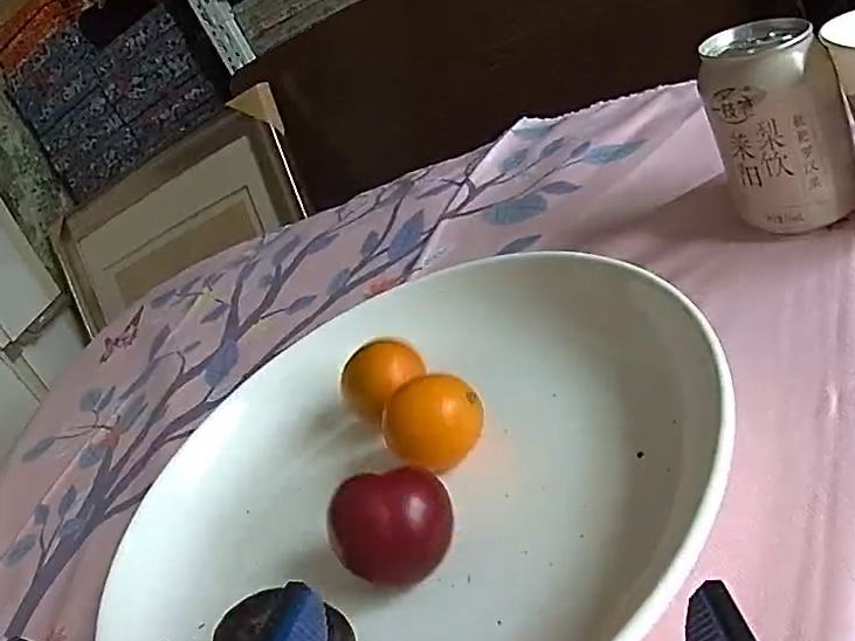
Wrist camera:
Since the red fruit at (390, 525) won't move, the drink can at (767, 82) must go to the left in the image to meet it.
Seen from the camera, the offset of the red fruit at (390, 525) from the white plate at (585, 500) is 6.2 cm to the left, 0.7 cm down and 1.4 cm back.
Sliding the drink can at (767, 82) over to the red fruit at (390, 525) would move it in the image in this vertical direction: down.
